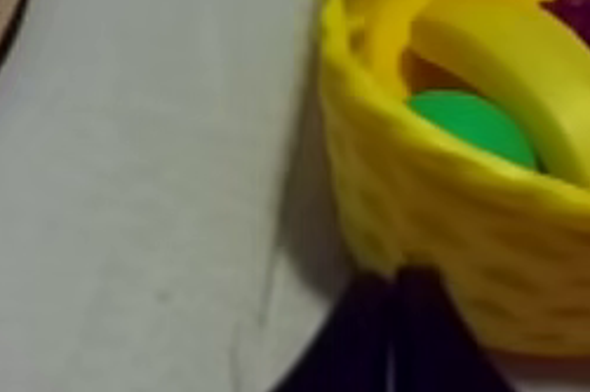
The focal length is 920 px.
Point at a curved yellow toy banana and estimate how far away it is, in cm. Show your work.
Location: (487, 36)
Endpoints: (520, 123), (588, 48)
Size in pixels = sqrt((588 - 520)^2 + (123 - 48)^2) = 101 px
Real size: about 3.5 cm
Distance = focal length * real size / size in pixels = 920 * 3.5 / 101 = 31.9 cm
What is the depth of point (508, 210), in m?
0.22
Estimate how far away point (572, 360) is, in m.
0.30
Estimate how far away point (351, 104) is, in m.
0.23
